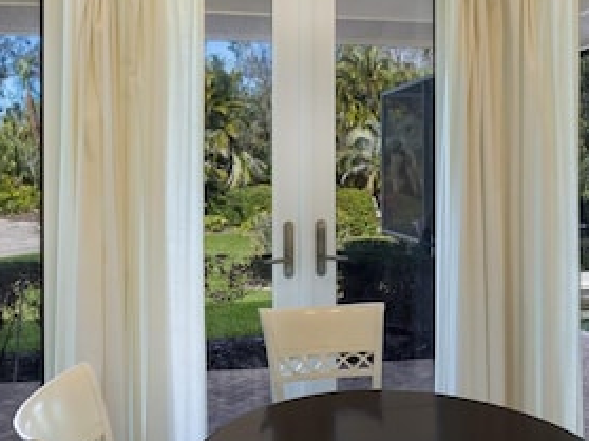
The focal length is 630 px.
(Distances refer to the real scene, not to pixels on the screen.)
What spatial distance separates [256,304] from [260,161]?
60 cm

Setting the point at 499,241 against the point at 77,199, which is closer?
the point at 77,199

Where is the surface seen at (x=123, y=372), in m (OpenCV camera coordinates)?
(-0.63, 0.55, 2.36)

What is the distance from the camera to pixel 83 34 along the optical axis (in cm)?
214

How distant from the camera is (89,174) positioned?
220 centimetres

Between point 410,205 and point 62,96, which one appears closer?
point 62,96

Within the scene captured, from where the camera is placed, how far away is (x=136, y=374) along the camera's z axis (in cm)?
242

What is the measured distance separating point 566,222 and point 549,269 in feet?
0.64

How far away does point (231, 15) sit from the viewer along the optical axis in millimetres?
2515

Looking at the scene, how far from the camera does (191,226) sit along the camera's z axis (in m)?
2.39

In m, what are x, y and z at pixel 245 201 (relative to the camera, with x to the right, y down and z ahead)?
(-0.20, -0.08, 2.59)

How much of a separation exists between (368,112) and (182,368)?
4.16 feet

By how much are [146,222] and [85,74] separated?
0.57m

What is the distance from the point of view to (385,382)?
2.83 metres

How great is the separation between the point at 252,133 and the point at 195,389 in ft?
3.32

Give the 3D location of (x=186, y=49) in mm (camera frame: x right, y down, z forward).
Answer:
(-404, -645, 2325)

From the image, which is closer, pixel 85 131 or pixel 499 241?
pixel 85 131

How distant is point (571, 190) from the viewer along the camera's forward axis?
2471mm

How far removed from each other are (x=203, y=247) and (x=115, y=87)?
694mm

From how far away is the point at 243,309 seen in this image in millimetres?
2669

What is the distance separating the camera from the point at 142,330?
2374mm
